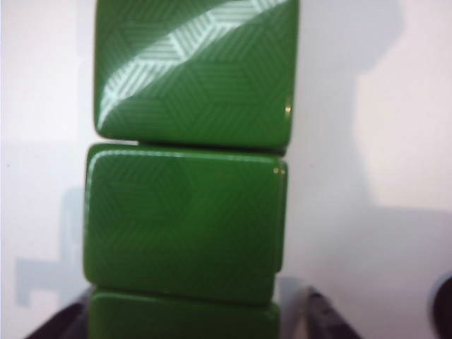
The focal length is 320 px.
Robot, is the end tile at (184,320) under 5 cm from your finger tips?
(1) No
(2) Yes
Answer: (2)
